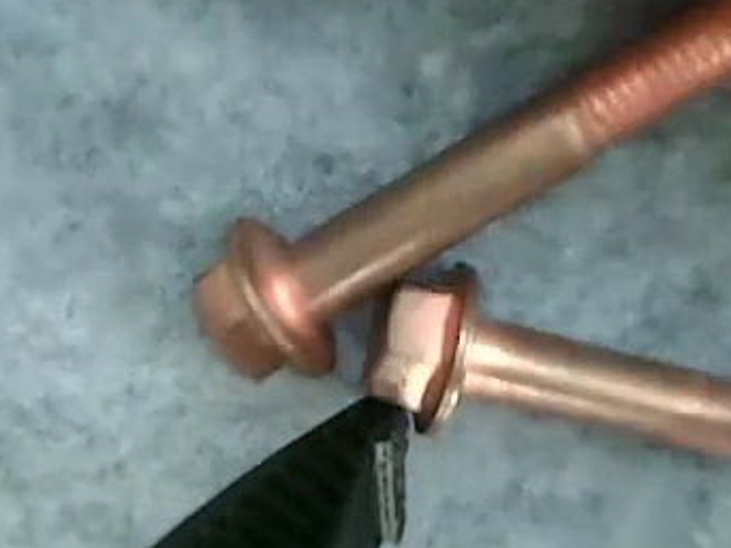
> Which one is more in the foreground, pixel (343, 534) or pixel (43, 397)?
The nearer one is pixel (343, 534).
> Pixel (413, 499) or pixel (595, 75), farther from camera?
The farther one is pixel (413, 499).
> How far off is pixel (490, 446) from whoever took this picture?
0.129 metres or so.
